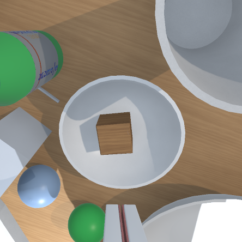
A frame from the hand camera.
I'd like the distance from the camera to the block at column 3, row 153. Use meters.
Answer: Roughly 0.17 meters from the viewpoint.
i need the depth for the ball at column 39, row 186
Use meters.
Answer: The ball at column 39, row 186 sits about 0.21 meters away.
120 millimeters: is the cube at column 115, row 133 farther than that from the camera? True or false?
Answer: True.
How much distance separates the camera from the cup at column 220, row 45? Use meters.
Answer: About 0.17 meters from the camera.
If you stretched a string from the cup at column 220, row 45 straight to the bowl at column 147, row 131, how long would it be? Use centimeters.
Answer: The distance is about 9 centimeters.
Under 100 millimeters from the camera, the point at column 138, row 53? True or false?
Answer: False.
